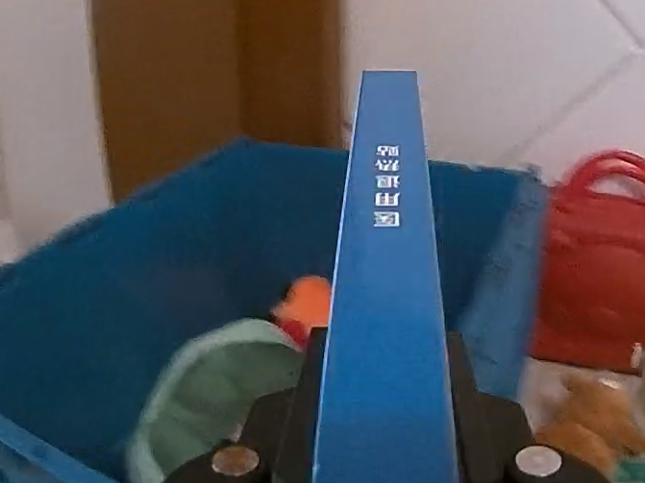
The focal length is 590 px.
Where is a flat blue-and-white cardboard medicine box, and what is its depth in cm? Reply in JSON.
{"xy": [386, 316], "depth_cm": 10.0}
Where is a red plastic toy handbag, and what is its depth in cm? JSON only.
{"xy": [623, 258], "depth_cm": 70.3}
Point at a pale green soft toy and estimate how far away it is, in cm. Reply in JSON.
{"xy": [199, 394], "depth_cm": 56.6}
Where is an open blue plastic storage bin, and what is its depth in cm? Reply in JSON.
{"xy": [74, 345], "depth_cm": 50.2}
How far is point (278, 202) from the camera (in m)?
0.813
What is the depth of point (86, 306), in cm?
51.6
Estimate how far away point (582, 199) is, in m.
0.753
